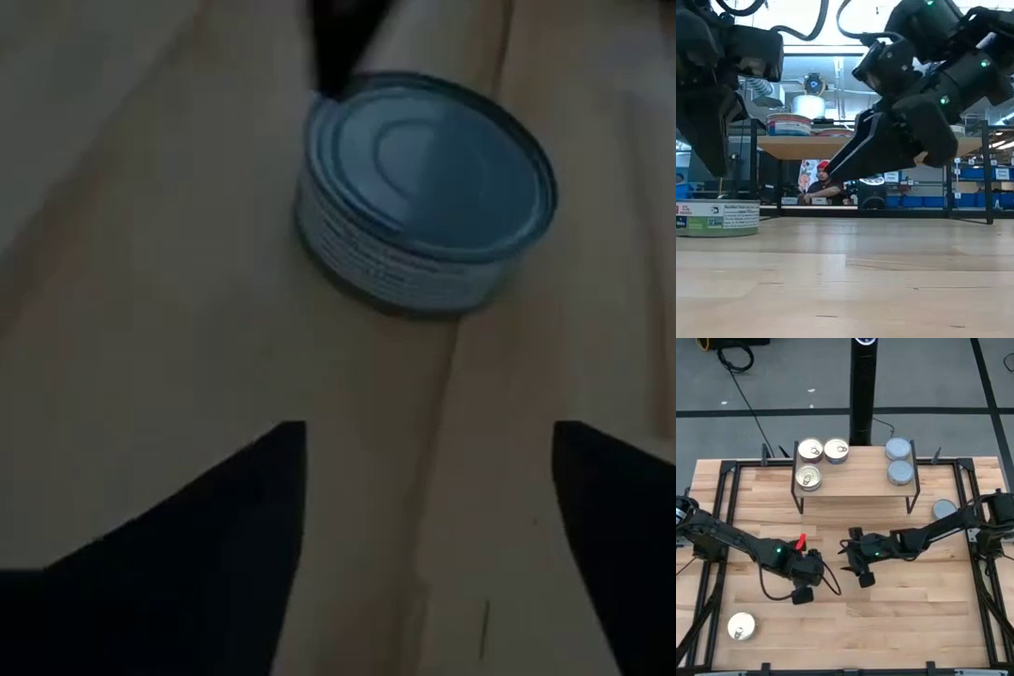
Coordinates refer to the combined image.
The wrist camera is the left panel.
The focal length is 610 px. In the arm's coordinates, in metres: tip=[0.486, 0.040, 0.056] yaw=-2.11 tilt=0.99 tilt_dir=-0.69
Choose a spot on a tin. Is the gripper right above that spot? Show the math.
Tin: pixel (425, 188)
Going straight down, the gripper lands at: (364, 545)
Gap right in the picture ≈ 0.010 m
Gap up in the picture ≈ 0.102 m
Picture right, in the arm's axes = (cos(yaw), sin(yaw)) = (cos(-2.11), sin(-2.11)) = (-0.513, -0.858)
Picture up, in the arm's axes = (-sin(yaw), cos(yaw)) = (0.858, -0.513)
Move = gap right × picture right + gap up × picture up = 0.010 × (-0.513, -0.858) + 0.102 × (0.858, -0.513) = (0.082, -0.061) m
New position = tip + move = (0.486, 0.040) + (0.082, -0.061) = (0.568, -0.021) m
Distance to move = √(0.082² + (-0.061)²) = 0.102 m
Lined up (within 0.02 m)? 0.102 ≥ 0.02, so no
